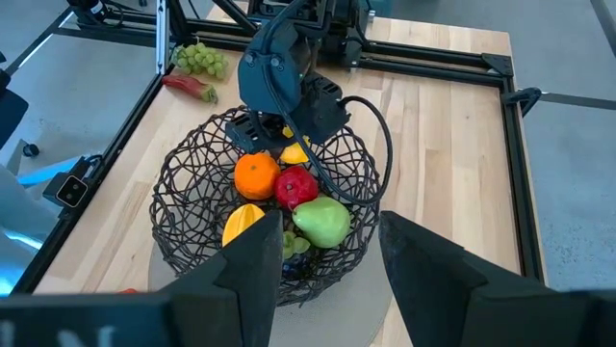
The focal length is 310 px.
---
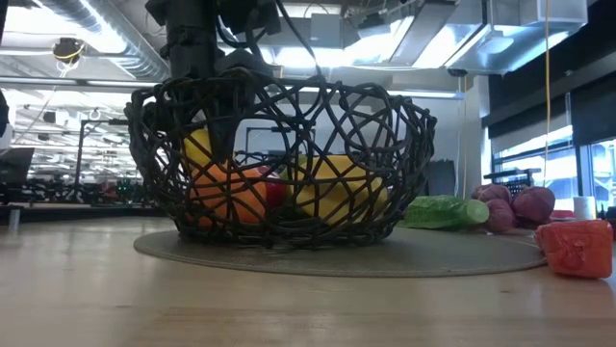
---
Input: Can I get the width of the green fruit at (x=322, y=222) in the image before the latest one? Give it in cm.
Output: 7.5
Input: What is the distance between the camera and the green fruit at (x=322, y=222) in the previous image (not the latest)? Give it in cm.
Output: 42.9
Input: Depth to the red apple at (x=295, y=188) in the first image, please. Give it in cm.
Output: 47.5
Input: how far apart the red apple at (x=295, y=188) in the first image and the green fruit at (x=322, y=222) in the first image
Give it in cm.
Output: 7.4
